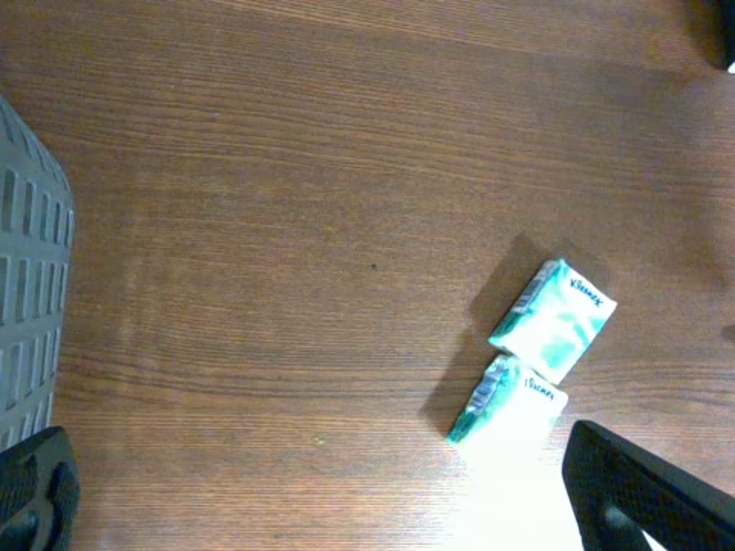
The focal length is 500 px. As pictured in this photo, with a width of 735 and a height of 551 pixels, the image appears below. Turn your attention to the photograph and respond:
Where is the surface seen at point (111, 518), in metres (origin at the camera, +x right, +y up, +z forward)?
(-0.170, -0.161, 0.313)

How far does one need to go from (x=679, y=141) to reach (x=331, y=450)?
1.205 feet

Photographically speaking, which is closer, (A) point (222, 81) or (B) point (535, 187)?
(A) point (222, 81)

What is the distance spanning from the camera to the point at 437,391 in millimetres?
368

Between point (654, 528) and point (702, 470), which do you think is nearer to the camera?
point (654, 528)

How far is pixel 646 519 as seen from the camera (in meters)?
0.07

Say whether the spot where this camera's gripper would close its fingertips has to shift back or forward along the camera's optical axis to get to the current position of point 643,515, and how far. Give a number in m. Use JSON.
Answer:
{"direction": "back", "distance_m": 0.020}

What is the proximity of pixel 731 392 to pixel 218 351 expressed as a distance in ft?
1.34

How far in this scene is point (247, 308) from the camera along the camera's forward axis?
13.28 inches

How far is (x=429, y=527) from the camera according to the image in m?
0.36

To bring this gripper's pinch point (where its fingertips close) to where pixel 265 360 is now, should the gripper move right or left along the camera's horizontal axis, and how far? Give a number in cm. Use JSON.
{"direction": "left", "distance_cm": 6.1}

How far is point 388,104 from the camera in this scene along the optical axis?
14.38 inches

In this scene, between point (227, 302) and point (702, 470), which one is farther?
point (702, 470)

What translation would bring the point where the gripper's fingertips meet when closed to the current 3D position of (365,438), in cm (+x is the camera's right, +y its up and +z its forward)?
(0.7, -8.2, 26.0)

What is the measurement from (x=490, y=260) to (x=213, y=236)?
0.20 metres

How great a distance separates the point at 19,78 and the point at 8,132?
0.584 ft

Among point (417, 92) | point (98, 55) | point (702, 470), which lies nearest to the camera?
point (98, 55)

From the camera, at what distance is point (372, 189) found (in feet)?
1.18

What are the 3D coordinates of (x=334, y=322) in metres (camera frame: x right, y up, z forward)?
(-0.024, -0.033, 0.352)

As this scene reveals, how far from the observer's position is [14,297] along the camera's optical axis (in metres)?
0.19

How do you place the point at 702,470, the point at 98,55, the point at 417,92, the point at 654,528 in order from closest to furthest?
the point at 654,528 < the point at 98,55 < the point at 417,92 < the point at 702,470

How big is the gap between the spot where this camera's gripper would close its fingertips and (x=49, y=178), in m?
0.22

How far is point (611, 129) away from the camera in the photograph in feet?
1.34

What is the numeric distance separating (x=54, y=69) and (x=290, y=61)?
158mm

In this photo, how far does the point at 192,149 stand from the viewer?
1.088 ft

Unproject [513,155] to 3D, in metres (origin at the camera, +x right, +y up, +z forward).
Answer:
(0.110, 0.091, 0.387)

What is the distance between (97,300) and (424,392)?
0.775ft
